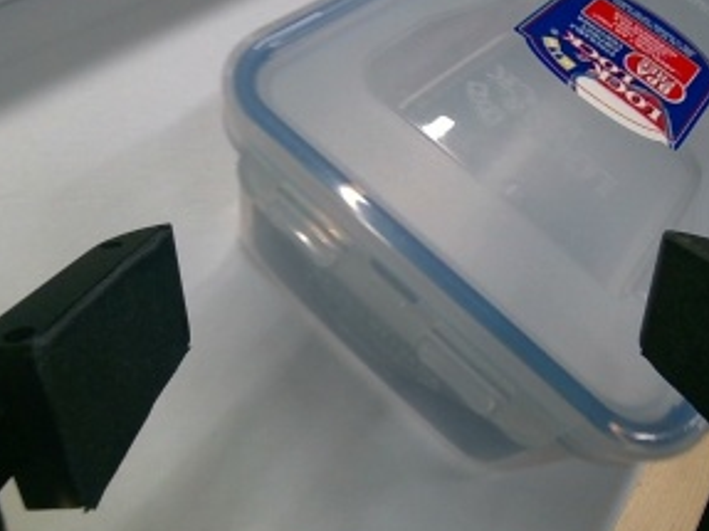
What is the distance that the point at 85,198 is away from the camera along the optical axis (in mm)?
168

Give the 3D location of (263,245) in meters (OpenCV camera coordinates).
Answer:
(-0.029, -0.006, 0.171)

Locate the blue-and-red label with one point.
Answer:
(618, 58)

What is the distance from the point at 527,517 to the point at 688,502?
0.057 m

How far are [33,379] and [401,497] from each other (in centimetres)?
10.8

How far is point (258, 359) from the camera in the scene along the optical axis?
0.509 feet

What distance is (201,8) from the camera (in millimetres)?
217

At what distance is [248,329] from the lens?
0.522ft

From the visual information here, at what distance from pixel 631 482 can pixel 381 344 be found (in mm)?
89

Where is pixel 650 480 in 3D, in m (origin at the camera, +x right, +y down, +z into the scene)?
(0.092, 0.067, 0.162)

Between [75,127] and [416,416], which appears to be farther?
[75,127]

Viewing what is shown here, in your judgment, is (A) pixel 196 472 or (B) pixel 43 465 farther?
(A) pixel 196 472

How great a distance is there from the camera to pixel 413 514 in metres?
0.143

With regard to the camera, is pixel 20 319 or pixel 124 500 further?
pixel 124 500

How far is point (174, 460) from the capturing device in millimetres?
138

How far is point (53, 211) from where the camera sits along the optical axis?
164 mm

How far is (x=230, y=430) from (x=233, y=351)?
0.073 feet

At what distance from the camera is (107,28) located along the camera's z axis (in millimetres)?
202
